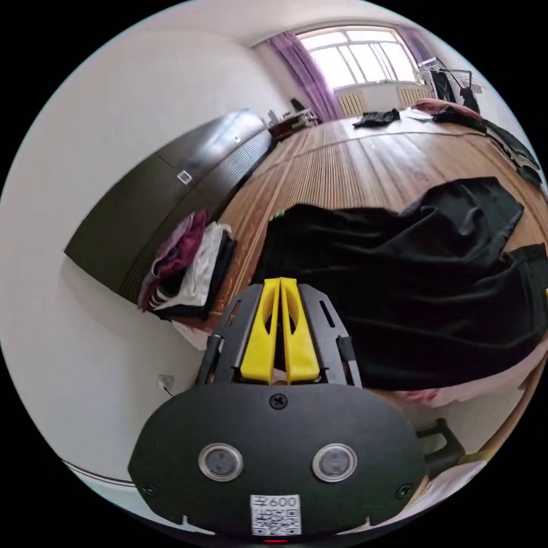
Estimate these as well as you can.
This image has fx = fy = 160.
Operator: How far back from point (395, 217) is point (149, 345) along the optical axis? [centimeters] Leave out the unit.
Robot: 45
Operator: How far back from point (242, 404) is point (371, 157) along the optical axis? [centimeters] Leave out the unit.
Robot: 43
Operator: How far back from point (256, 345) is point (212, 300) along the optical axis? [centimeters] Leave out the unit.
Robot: 40
